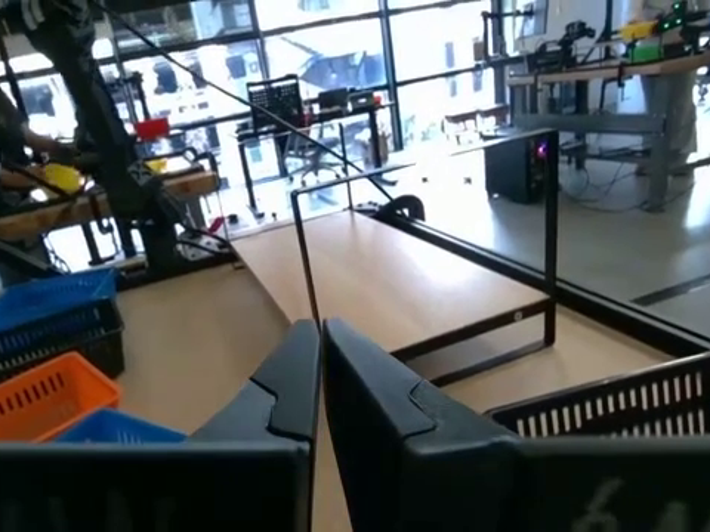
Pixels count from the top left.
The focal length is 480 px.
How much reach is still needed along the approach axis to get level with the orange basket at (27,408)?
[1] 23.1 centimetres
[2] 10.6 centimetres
1
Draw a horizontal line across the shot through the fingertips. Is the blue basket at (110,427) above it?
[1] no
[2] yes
1
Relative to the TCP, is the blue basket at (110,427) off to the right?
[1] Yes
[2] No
2
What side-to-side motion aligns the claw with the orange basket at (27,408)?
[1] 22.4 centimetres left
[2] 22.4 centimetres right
1
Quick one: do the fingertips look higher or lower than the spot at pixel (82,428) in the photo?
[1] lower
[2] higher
2
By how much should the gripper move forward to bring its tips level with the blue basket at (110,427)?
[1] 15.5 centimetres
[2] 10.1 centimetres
1
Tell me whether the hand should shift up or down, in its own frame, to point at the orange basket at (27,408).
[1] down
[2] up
1
